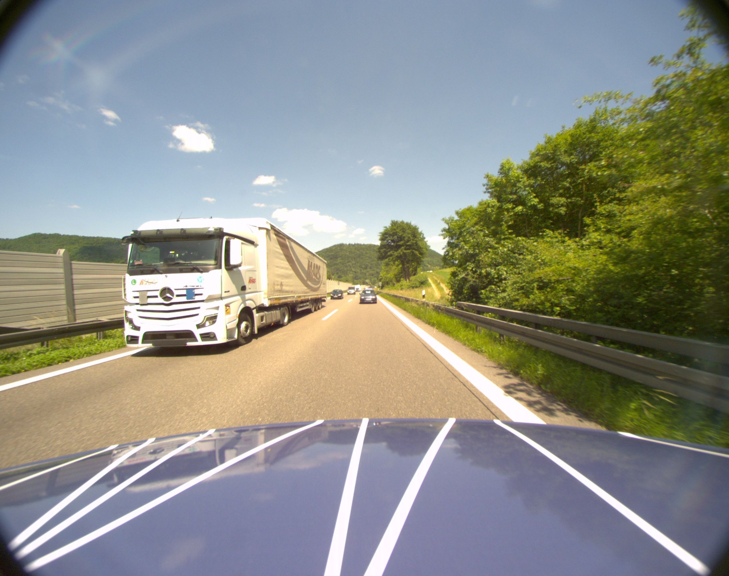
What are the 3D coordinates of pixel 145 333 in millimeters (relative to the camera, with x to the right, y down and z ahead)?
(-5260, 1010, 6114)

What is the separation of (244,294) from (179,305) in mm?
1664

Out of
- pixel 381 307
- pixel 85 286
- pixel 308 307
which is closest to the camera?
pixel 85 286

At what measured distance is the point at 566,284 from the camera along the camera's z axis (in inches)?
211

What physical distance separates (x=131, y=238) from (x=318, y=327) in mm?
6726

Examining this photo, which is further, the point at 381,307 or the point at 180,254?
the point at 381,307

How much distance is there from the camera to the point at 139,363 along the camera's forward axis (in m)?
6.20

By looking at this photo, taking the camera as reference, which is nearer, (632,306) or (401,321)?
(632,306)

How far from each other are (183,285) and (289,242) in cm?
605

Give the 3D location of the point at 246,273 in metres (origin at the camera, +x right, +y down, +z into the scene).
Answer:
(-3.54, -0.51, 7.62)

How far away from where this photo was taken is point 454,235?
852 inches

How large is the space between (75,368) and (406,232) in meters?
53.1

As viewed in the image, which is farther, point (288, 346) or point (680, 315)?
point (288, 346)

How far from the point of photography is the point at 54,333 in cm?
664

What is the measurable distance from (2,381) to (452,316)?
11.0m

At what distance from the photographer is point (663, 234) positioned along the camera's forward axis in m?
3.58

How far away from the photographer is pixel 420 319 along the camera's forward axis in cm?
1204

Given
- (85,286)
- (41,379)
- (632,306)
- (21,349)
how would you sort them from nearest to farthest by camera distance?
(632,306) < (41,379) < (21,349) < (85,286)

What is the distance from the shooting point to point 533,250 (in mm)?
7089

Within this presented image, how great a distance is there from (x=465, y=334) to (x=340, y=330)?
15.6 ft

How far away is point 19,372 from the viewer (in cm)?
534

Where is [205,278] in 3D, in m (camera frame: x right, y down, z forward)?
(-3.87, -0.30, 6.17)

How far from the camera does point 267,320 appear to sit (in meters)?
8.94
